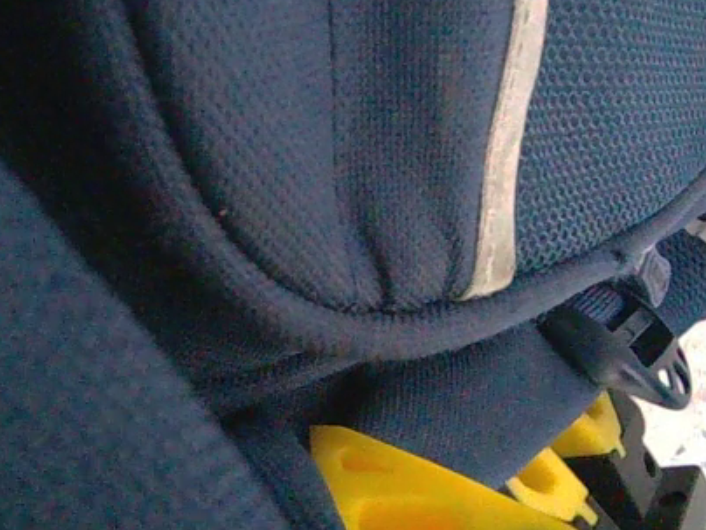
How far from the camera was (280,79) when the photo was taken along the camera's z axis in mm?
65

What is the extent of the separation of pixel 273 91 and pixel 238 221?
13 mm

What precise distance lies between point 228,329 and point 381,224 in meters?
0.022

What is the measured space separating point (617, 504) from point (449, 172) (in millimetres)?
119

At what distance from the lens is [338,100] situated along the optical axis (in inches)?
2.89

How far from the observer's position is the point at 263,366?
0.256 feet

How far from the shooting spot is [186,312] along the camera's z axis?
70 mm

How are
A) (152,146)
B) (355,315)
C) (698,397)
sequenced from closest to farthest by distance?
1. (152,146)
2. (355,315)
3. (698,397)

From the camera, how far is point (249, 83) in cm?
6.2

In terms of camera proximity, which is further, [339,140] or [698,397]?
[698,397]

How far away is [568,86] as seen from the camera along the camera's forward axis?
0.095m

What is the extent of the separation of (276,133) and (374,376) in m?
0.049

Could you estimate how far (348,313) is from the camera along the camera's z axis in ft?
0.258

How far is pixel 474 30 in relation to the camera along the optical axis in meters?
0.078

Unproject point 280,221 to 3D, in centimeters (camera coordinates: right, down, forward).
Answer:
(-0.7, -0.4, 6.9)

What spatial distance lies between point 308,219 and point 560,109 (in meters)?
0.044

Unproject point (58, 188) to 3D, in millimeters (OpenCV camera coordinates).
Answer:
(-28, -7, 62)

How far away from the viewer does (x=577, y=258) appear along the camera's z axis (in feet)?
0.340

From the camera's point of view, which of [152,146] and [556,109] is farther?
[556,109]

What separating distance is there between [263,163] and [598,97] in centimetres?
5.7

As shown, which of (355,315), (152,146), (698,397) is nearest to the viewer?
(152,146)

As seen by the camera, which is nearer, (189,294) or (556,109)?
(189,294)

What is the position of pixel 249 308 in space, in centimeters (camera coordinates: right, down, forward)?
(-1.1, 0.4, 7.0)
